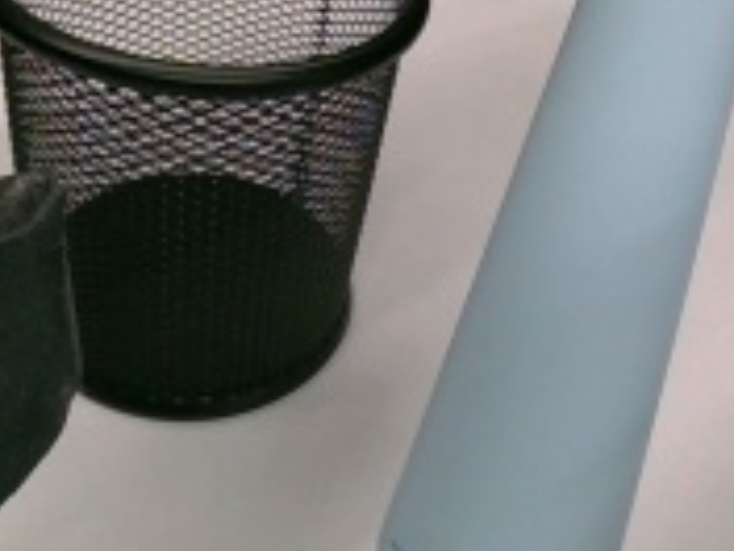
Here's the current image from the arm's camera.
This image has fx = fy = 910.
From where the camera sits, does the handle at (x=615, y=223) lie nearer than pixel (x=35, y=352)? Write 1 for yes and 0 for no.
Answer:
0
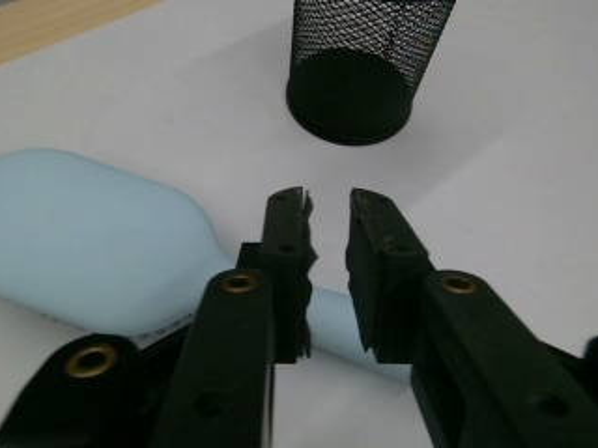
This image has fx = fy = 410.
From where the camera sits, does pixel (x=199, y=62) lie nearer than the blue hairbrush at (x=64, y=243)? Write 1 for yes and 0 for no.
Answer:
0
